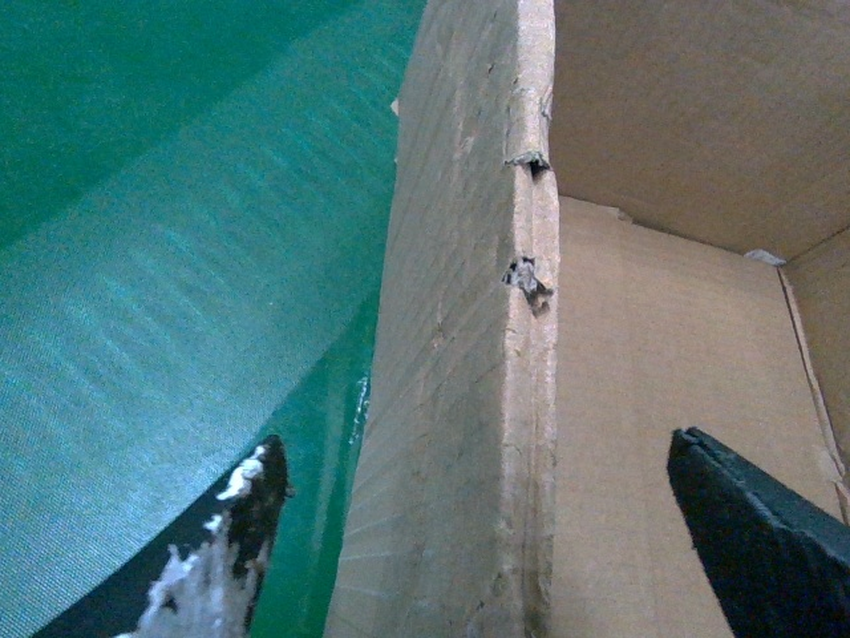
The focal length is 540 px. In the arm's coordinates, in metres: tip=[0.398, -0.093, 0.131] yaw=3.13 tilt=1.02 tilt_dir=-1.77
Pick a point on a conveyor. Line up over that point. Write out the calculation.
Conveyor: at (161, 266)
Going straight down, the gripper lands at: (483, 451)
Offset right in the image ≈ -0.103 m
Offset up in the image ≈ 0.127 m
Image right, in the arm's axes = (cos(yaw), sin(yaw)) = (cos(3.13), sin(3.13)) = (-1.000, 0.012)
Image up, in the arm's axes = (-sin(yaw), cos(yaw)) = (-0.012, -1.000)
Move = offset right × image right + offset up × image up = -0.103 × (-1.000, 0.012) + 0.127 × (-0.012, -1.000) = (0.101, -0.128) m
New position = tip + move = (0.398, -0.093) + (0.101, -0.128) = (0.499, -0.221) m
Length of the move = √(0.101² + (-0.128)²) = 0.163 m
Already lined up (within 0.02 m)? 0.163 ≥ 0.02, so no
